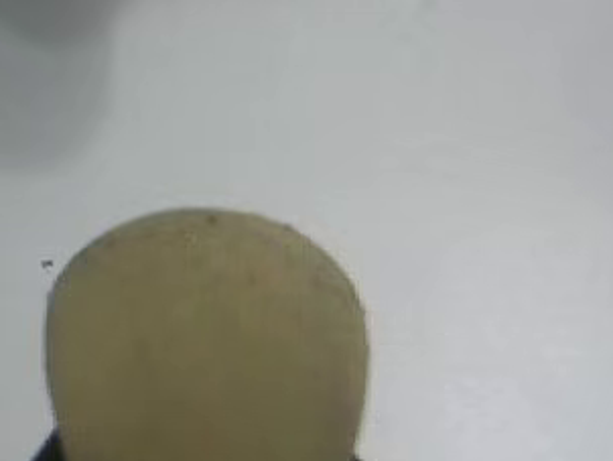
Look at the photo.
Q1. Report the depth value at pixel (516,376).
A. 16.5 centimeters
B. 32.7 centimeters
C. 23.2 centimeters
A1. C.

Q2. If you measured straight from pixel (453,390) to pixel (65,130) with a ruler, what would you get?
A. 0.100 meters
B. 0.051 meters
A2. A.

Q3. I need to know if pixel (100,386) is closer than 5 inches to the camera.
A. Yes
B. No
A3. A.

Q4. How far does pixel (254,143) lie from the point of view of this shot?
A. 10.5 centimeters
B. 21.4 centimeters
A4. B.

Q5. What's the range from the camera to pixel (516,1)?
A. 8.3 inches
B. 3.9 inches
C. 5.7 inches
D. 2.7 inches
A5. A.

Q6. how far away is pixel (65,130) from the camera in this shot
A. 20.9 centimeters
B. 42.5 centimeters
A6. A.

